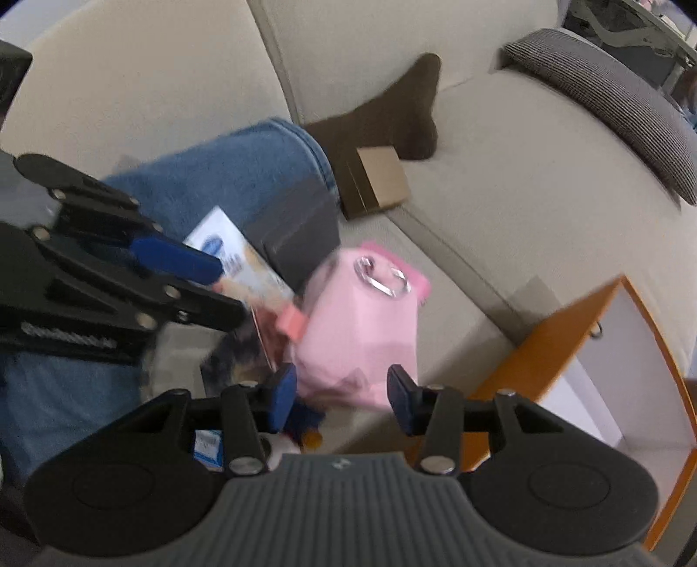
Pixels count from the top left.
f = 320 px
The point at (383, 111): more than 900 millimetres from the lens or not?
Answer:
Nope.
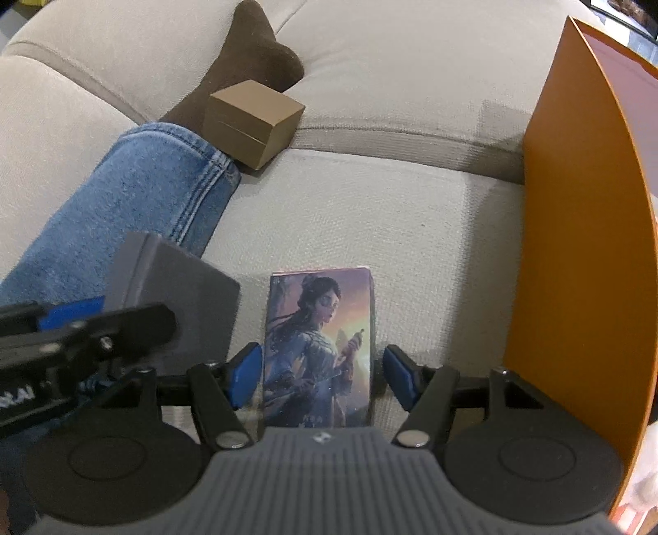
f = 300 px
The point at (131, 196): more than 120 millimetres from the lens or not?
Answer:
Yep.
